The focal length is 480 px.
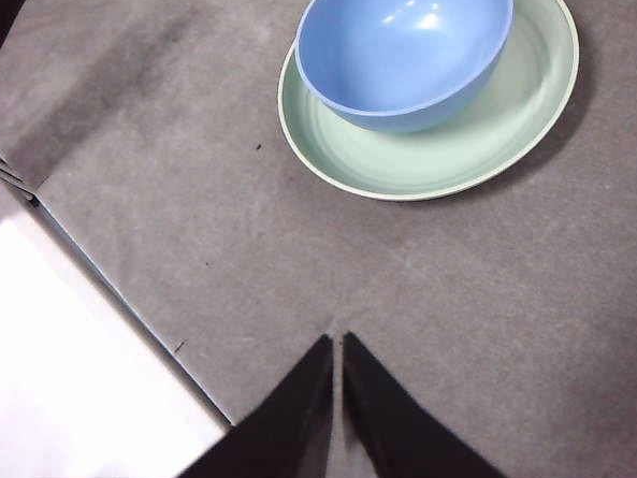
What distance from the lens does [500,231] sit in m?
0.291

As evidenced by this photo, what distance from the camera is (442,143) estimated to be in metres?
0.322

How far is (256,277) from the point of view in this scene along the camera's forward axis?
33.7 centimetres

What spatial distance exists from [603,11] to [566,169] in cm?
12.4

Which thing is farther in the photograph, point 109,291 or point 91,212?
point 91,212

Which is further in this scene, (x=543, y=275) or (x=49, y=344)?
(x=49, y=344)

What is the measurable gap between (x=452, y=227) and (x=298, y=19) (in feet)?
0.770

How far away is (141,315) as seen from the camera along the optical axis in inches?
14.06

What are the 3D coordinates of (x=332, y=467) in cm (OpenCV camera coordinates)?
(0.8, 12.9, 27.6)

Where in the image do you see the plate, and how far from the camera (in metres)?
(520, 118), 0.307 metres

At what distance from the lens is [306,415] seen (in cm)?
8.3

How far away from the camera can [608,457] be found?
23.5cm

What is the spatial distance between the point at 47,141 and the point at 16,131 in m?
0.049

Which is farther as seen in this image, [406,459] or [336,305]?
[336,305]

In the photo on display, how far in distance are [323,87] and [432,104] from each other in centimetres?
8.6

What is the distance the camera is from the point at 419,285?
0.296m

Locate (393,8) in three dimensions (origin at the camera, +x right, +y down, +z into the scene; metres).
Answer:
(0.055, -0.169, 0.352)

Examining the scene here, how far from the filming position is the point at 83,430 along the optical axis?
0.335 m
